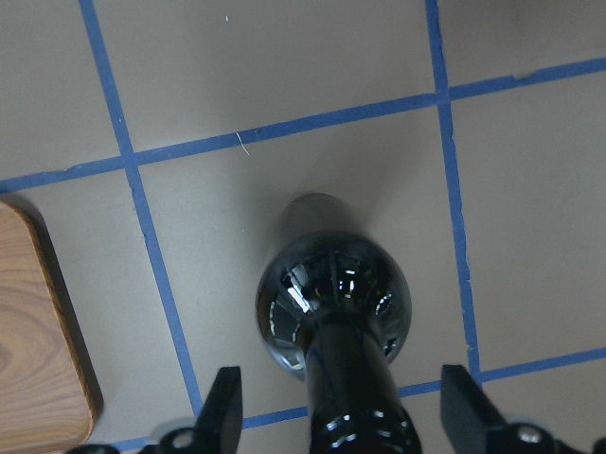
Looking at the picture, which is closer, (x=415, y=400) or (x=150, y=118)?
(x=150, y=118)

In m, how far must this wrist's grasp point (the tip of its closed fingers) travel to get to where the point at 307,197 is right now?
0.20

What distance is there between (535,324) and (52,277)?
0.40 m

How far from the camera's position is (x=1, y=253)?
344mm

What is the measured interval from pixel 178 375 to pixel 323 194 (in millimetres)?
197

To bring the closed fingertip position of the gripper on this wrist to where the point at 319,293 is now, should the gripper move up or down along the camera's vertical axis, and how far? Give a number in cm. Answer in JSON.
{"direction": "up", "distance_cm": 3.0}

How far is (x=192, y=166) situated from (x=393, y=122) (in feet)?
0.51

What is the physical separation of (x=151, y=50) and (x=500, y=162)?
0.902 feet

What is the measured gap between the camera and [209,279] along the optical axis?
355 mm

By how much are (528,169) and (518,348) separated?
0.503ft

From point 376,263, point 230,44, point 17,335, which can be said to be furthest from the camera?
point 17,335

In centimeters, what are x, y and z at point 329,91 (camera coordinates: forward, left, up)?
(32.6, -1.7, 10.1)

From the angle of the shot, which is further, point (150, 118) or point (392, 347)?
point (150, 118)

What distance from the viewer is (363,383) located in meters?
0.12

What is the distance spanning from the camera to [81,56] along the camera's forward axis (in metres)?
0.32

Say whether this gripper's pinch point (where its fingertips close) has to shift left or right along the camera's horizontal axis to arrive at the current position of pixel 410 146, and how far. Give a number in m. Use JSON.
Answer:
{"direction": "right", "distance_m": 0.067}

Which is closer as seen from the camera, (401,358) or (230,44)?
(230,44)

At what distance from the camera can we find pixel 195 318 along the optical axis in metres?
0.36

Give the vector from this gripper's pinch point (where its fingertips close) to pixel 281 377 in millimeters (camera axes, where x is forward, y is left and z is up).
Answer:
(216, 34, -72)

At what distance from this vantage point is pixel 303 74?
0.32m

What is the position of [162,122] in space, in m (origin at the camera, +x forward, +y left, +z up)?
(0.328, 0.108, 0.078)

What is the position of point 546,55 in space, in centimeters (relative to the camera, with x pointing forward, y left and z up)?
(32.4, -17.8, 12.7)

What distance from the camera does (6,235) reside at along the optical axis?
34.1 centimetres

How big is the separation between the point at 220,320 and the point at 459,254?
204 millimetres

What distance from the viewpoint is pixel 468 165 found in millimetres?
341

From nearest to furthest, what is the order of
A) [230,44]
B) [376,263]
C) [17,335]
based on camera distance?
[376,263] → [230,44] → [17,335]

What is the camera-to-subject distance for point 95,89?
1.056 feet
